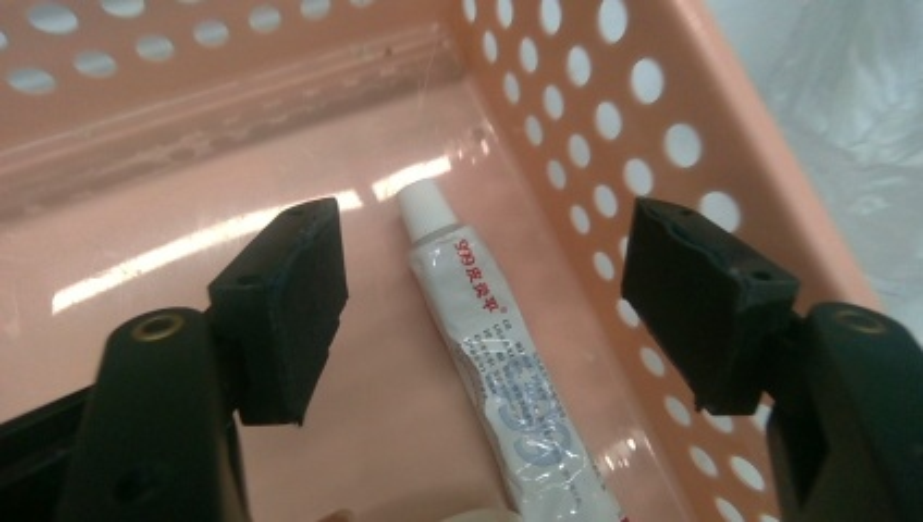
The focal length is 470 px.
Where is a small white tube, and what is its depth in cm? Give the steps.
Location: (495, 368)
Edge pixels: (463, 379), (531, 345)
Size in the image = sqrt((531 - 463)^2 + (379 - 345)^2) = 76 px
Real size ≈ 2.2 cm
Distance = focal length * real size / size in the image = 470 * 2.2 / 76 = 13.6 cm
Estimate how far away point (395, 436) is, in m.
0.137
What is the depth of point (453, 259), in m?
0.131
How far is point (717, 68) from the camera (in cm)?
8.2
